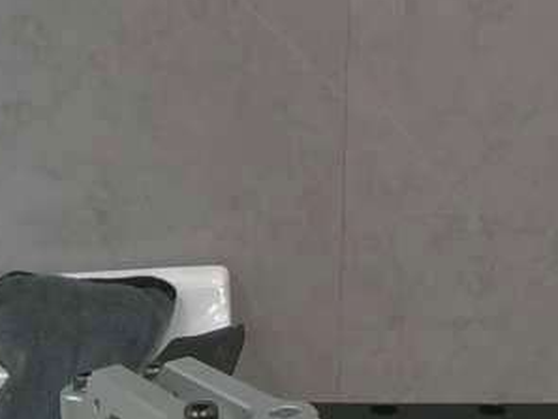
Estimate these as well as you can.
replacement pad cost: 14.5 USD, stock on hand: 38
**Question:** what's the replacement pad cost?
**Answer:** The replacement pad costs 14.5 USD.

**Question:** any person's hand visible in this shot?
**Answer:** No, there's no hand in view.

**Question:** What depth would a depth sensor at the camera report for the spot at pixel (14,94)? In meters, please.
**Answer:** 0.465 metres

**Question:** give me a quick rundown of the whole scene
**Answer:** Mostly a plain grey-brown surface with a thin dark seam running down it. At the lower left there's a white, tray-like object with dark grey fabric-looking material on it, and a light grey mechanical part sits at the bottom edge.

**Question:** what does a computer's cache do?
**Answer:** It keeps frequently used data close at hand so it can be accessed faster.

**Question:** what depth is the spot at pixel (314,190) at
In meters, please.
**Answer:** 0.503 metres

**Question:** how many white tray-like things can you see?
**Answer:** I can see one, at the lower left.

